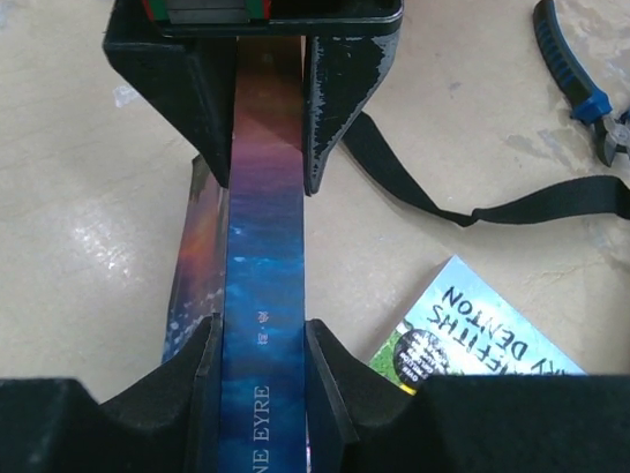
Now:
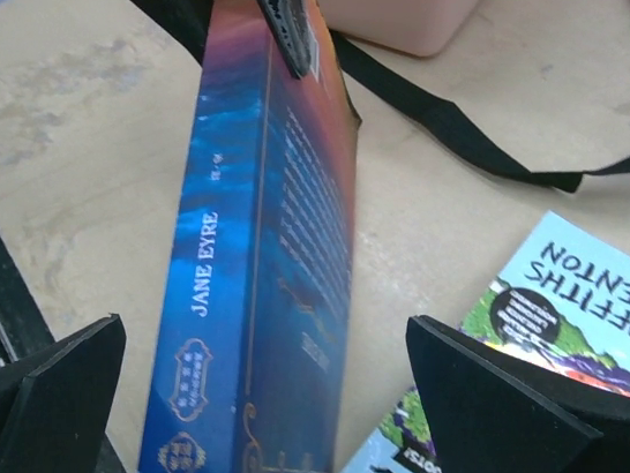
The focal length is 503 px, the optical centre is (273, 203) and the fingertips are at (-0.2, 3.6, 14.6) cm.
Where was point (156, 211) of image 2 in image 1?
[42, 209]
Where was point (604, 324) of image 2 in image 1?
[481, 366]
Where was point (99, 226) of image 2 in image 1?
out of view
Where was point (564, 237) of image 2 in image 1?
[460, 282]
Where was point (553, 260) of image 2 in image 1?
[451, 304]
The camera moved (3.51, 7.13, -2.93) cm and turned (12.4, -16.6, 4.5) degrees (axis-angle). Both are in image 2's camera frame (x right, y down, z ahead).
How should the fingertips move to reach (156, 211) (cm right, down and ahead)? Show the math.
Match in image 1: (42, 209)
Lens distortion: small
Corrected for the turn = (42, 209) rotated by (-12.4, 16.6, -4.5) degrees = (203, 327)
Shift in y = 327 - 211 = 116 px
Pixels from centre = 327 - 203 = 124 px
Depth = (focal length * move down - pixels from centre * move ahead) / shift = (503 * 7.13 - 124 * (-2.93)) / 116 = (3586.39 - (-363.32)) / 116 = 3949.71 / 116 = 34.0 cm
Right of the camera = (x - centre x) * depth / focal length = (156 - 273) * 34.0 / 503 = -7.9 cm
Down from the camera = (y - centre y) * depth / focal length = (211 - 203) * 34.0 / 503 = 0.5 cm
From the fingertips = (right, down, depth) - fingertips = (-7.9, 0.5, 34.0) - (-0.2, 3.6, 14.6) = (-7.7, -3.1, 19.4) cm
Would the fingertips close on that exact spot? no
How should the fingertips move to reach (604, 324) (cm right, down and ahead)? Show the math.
Match in image 1: (481, 366)
Lens distortion: small
Corrected for the turn = (481, 366) rotated by (-12.4, 16.6, -4.5) degrees = (744, 519)
Shift in y = 519 - 324 = 195 px
Pixels from centre = 519 - 203 = 316 px
Depth = (focal length * move down - pixels from centre * move ahead) / shift = (503 * 7.13 - 316 * (-2.93)) / 195 = (3586.39 - (-925.88)) / 195 = 4512.27 / 195 = 23.1 cm
Right of the camera ~ 15.4 cm
Down from the camera ~ 5.7 cm
From the fingertips = (right, down, depth) - fingertips = (15.4, 5.7, 23.1) - (-0.2, 3.6, 14.6) = (15.6, 2.1, 8.5) cm
Would the fingertips close on that exact spot? no
